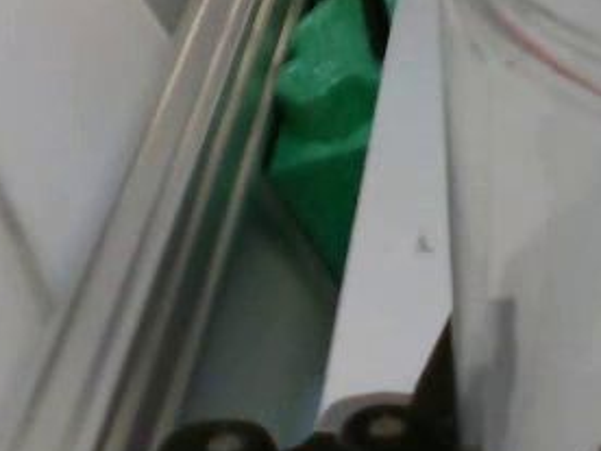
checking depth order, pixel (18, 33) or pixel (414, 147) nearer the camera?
pixel (414, 147)
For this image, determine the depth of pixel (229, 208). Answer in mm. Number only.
805
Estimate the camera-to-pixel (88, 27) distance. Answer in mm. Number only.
836
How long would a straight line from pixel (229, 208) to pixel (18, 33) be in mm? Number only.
159
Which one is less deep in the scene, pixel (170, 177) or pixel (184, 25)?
pixel (170, 177)
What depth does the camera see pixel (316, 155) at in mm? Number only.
868
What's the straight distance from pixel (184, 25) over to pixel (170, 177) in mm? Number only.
177
